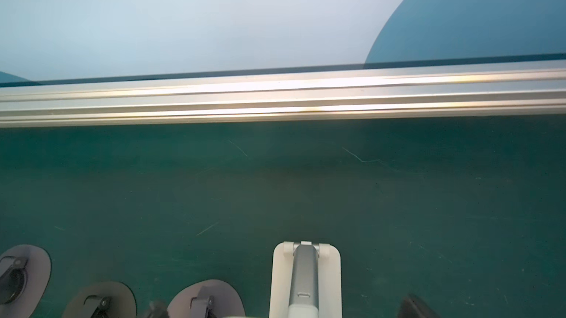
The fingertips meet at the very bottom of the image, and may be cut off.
Question: For the next grasp on the white phone stand seen at (x=304, y=273), shift left or shift right?
Answer: Right

Question: Estimate how much forward motion is left before the fingertips come level with the white phone stand seen at (x=304, y=273). No need to be exact. Write numbers in words.
Answer: Eight centimetres

